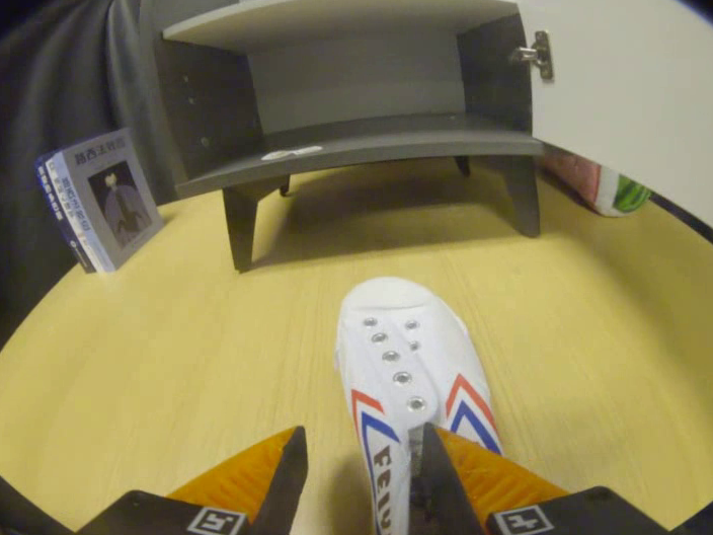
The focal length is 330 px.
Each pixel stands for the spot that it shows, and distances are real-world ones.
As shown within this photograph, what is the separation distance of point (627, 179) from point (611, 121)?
21.7cm

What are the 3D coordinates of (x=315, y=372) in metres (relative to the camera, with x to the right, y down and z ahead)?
(-0.029, 0.082, 0.216)

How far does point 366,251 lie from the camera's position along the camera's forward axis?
1.129ft

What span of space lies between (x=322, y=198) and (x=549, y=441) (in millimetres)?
462

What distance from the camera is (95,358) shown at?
10.32 inches

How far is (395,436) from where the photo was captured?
0.128m

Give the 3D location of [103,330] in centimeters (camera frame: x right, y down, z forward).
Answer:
(-30.1, 7.3, 30.2)

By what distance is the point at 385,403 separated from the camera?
0.142 meters

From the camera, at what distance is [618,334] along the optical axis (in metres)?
0.192

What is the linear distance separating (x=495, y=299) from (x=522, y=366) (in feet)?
0.249

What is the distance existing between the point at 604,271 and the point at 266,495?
1.109ft

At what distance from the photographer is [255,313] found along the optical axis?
0.283m

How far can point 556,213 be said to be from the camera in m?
0.373

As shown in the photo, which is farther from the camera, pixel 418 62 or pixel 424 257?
pixel 418 62

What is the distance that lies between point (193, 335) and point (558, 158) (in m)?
0.556

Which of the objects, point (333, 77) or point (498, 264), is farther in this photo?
point (333, 77)

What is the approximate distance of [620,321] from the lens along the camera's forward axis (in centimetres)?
20.3

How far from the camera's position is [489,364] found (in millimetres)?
198

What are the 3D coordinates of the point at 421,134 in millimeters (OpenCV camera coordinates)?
(61, -151, 297)

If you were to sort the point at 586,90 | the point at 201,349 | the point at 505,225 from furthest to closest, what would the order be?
1. the point at 505,225
2. the point at 201,349
3. the point at 586,90

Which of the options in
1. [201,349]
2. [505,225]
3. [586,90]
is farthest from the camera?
[505,225]

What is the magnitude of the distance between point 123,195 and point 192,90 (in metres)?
0.286
